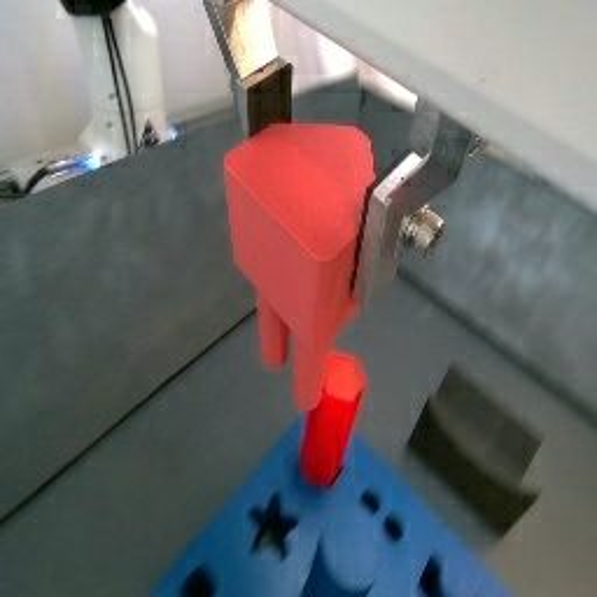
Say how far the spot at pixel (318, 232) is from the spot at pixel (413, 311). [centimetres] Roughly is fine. 51 cm.
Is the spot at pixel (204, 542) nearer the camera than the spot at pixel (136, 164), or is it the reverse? The spot at pixel (204, 542).
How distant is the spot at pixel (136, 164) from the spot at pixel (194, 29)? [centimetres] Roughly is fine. 63 cm.
